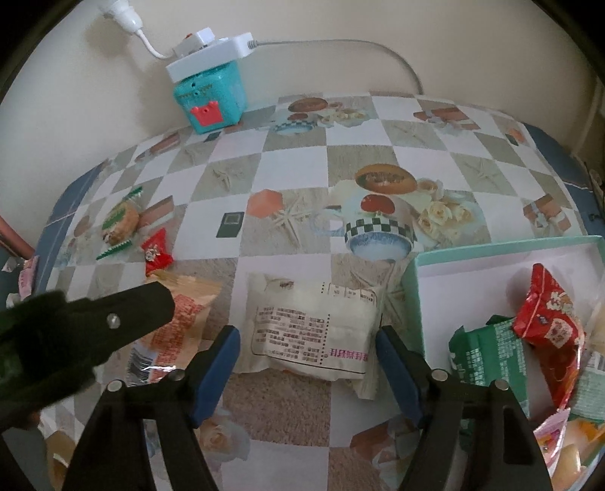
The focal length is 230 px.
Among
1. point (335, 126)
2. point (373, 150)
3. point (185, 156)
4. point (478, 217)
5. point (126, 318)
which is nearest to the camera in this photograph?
point (126, 318)

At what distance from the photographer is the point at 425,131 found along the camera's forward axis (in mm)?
210

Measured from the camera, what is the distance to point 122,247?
0.592ft

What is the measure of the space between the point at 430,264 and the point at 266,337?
0.10 metres

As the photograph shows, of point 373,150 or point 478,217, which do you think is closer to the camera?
point 478,217

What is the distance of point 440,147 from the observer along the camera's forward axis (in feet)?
0.64

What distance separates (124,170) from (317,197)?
0.34 meters

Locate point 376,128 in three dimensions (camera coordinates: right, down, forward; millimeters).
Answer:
(78, -154, 218)

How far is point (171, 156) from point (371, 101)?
11.13 inches

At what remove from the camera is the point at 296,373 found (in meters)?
0.12

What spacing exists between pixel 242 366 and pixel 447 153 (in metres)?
0.27

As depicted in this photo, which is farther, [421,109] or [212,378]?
[421,109]

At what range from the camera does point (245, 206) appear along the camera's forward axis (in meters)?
0.18

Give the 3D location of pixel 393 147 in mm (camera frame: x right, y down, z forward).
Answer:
(87, -120, 200)

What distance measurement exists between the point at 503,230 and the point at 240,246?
21.9 cm

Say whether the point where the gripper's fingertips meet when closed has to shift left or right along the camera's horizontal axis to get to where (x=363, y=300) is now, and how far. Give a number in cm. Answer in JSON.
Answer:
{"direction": "right", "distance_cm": 2.9}

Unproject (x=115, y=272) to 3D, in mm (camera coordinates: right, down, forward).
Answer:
(-195, 6, 178)

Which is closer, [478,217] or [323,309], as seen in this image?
[323,309]

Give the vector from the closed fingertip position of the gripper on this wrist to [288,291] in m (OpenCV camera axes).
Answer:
(-0.011, -0.022, 0.000)

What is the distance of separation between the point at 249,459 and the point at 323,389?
67 mm

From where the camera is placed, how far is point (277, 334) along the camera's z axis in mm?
118

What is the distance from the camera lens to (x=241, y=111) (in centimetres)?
26.8

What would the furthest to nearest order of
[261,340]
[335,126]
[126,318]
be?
1. [335,126]
2. [261,340]
3. [126,318]

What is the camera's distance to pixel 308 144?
21.4 cm

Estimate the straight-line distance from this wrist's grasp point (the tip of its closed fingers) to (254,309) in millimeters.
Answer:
37

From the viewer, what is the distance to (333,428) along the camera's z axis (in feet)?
0.35

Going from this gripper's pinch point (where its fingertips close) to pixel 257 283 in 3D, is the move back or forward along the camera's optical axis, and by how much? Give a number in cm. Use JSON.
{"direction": "forward", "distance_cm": 2.3}
